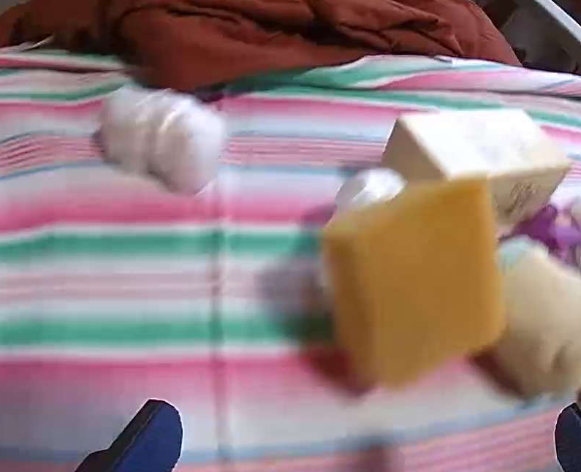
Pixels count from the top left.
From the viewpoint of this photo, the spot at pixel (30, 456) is 5 inches away.
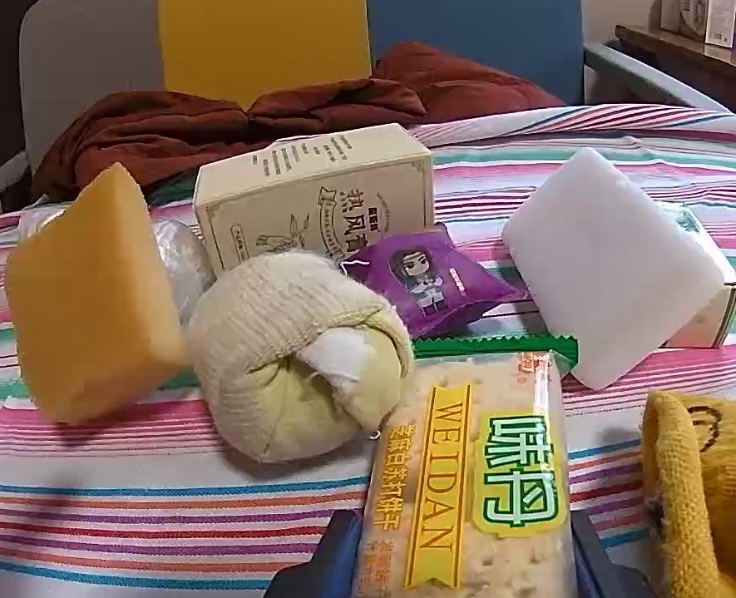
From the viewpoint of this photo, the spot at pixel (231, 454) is 6 inches away.
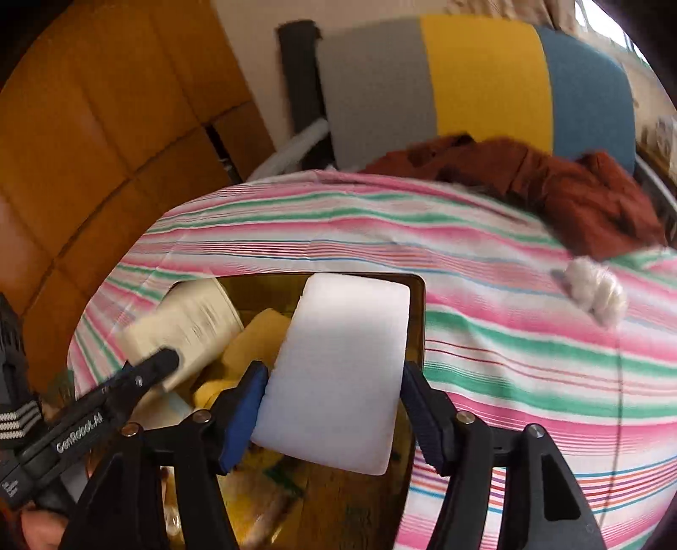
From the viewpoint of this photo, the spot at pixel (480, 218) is 10 inches away.
